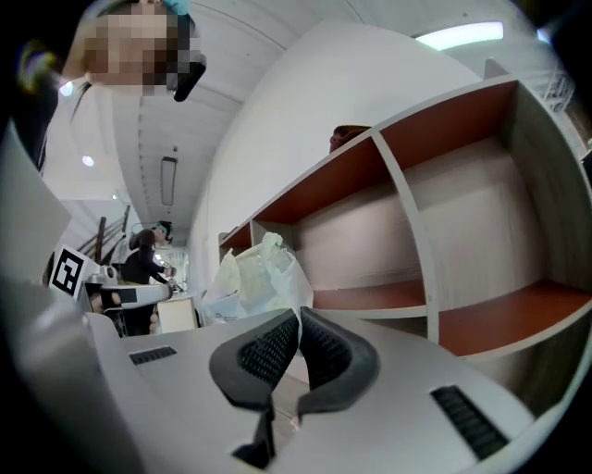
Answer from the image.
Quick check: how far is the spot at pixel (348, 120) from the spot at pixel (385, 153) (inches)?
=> ~11.3 inches
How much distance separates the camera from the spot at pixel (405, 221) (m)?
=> ~0.226 metres
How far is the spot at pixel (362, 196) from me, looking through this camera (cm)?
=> ~28.5 centimetres
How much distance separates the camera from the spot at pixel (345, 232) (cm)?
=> ~31.2 centimetres
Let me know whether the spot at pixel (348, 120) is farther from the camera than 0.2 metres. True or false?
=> True
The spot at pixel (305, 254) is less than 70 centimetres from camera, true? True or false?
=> True
